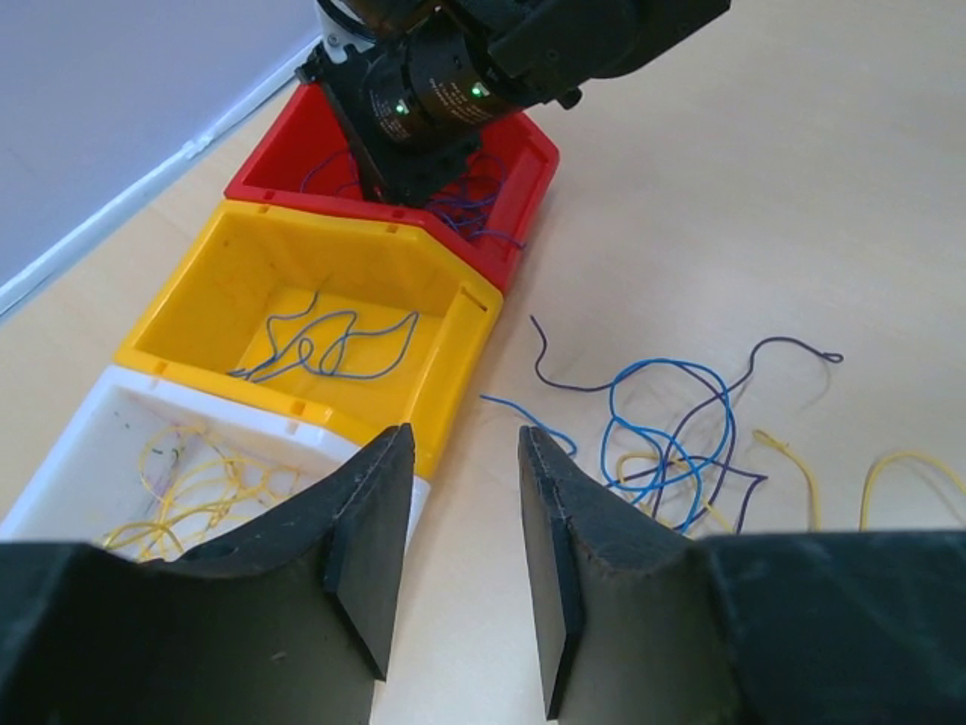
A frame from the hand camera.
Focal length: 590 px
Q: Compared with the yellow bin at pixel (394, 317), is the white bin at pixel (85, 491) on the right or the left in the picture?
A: left
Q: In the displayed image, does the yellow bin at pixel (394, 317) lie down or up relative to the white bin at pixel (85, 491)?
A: up
